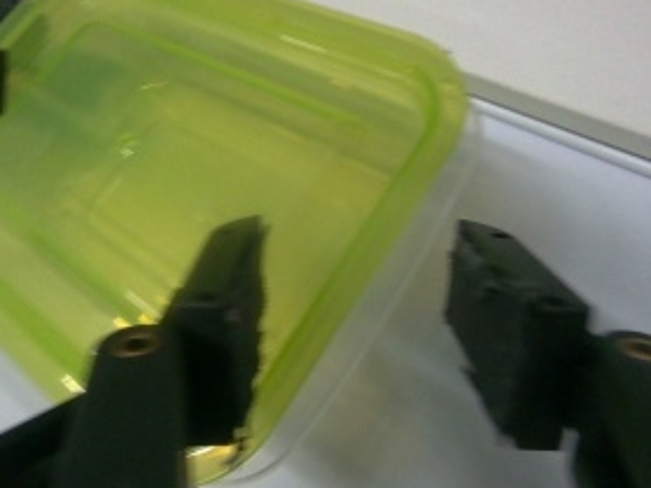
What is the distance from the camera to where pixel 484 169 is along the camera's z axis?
0.525 ft

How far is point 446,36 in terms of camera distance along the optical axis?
169 mm

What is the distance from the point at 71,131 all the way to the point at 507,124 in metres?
0.150

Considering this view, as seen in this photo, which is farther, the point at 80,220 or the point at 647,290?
the point at 80,220

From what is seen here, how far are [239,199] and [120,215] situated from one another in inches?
1.62

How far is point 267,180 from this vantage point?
0.160 m

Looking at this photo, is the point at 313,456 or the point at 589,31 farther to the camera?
the point at 589,31

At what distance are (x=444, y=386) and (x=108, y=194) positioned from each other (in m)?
0.122

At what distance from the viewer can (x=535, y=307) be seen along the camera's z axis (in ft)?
0.223

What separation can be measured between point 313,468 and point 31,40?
6.61 inches

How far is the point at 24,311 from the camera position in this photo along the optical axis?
160 millimetres

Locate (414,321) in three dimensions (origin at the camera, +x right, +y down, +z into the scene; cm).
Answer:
(2.5, 2.1, 14.3)

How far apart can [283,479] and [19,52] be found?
0.539 feet

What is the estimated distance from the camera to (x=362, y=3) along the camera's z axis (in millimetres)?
184

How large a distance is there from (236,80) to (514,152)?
0.094m

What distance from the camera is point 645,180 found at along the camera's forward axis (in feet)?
0.486

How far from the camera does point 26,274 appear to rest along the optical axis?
165 mm

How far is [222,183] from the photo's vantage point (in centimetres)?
16.3

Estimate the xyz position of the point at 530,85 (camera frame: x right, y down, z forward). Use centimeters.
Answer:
(6.1, -4.8, 15.3)

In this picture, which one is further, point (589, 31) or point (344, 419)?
point (589, 31)

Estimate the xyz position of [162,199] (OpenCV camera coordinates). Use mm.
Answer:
(-54, -15, 165)
